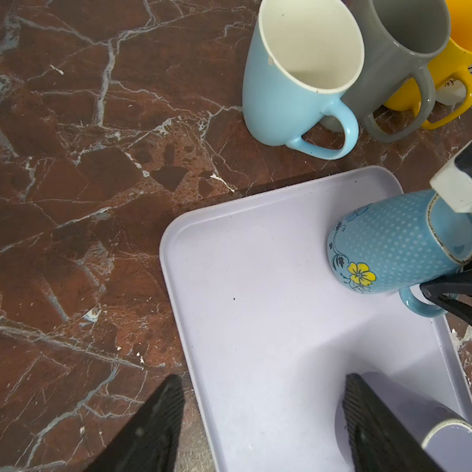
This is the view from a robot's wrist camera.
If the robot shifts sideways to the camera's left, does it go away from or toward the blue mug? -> Away from
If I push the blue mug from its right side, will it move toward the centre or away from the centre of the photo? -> Toward the centre
